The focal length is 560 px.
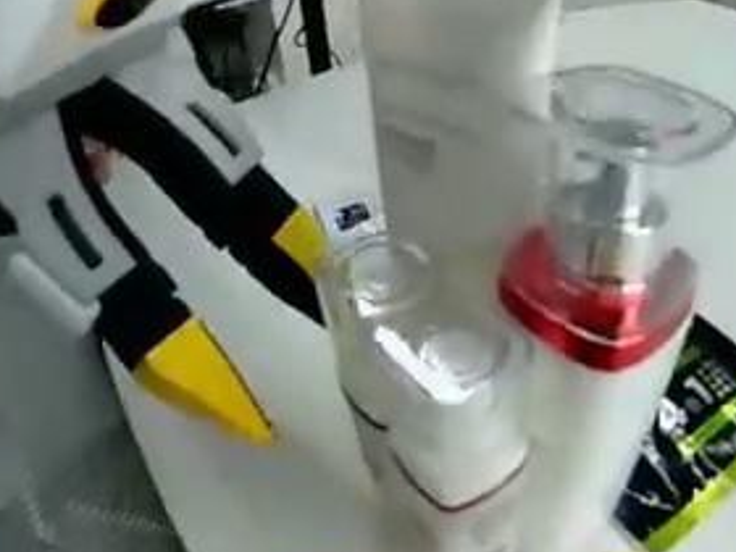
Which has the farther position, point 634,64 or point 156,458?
point 634,64

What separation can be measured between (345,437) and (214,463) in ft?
0.20

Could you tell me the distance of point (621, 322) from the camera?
9.6 centimetres

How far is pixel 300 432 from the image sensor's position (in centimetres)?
24.1

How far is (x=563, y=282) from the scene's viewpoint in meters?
0.10

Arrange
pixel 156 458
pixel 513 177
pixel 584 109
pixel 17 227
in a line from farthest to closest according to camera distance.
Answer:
1. pixel 156 458
2. pixel 17 227
3. pixel 513 177
4. pixel 584 109

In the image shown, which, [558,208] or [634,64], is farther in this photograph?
[634,64]

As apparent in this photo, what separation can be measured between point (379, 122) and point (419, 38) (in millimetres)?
29

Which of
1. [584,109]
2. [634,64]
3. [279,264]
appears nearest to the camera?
[584,109]

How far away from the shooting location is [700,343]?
0.24 metres

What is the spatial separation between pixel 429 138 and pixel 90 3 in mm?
93

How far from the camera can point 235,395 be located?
16.1 centimetres

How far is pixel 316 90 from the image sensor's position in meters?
0.56

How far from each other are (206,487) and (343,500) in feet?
0.21

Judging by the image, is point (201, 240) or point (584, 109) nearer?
point (584, 109)

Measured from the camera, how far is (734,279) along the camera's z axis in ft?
0.88

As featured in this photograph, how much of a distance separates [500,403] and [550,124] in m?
0.06

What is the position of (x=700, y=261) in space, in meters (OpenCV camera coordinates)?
(0.195, -0.011, 0.286)

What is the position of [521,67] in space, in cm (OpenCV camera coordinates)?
(2.8, -4.1, 10.0)

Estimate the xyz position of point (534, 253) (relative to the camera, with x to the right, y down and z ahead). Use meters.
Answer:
(0.034, -0.005, 0.111)

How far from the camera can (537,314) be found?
0.351 feet

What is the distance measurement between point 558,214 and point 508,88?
0.03 m

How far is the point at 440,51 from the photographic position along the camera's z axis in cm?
11.2
